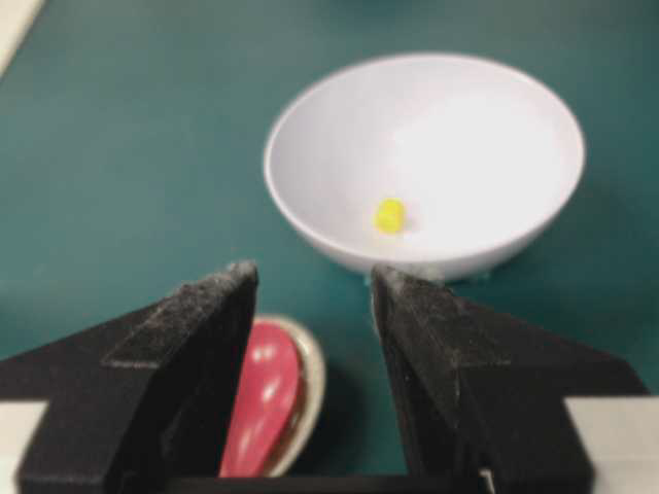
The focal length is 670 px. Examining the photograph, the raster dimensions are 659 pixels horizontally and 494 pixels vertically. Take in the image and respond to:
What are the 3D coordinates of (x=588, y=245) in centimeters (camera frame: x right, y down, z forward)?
(14.4, -0.6, 36.5)

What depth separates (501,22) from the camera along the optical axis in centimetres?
52.1

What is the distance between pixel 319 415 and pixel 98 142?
27.5 cm

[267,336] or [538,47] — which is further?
[538,47]

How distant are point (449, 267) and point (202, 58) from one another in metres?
0.334

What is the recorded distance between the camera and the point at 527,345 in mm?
99

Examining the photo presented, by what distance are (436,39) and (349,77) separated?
6.93 inches

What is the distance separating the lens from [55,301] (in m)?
0.371

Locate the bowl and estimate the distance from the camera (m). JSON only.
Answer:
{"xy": [424, 159], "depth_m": 0.395}

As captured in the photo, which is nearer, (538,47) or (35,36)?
(538,47)

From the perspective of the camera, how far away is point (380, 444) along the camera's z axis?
0.968ft

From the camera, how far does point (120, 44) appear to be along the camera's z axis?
56.7cm

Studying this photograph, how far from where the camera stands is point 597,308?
0.336m

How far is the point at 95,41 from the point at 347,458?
444 mm

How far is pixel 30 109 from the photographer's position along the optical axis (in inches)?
20.14

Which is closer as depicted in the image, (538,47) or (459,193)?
(459,193)

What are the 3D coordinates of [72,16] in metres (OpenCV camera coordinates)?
(-0.231, -0.220, 0.612)

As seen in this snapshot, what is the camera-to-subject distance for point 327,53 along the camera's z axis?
1.710ft
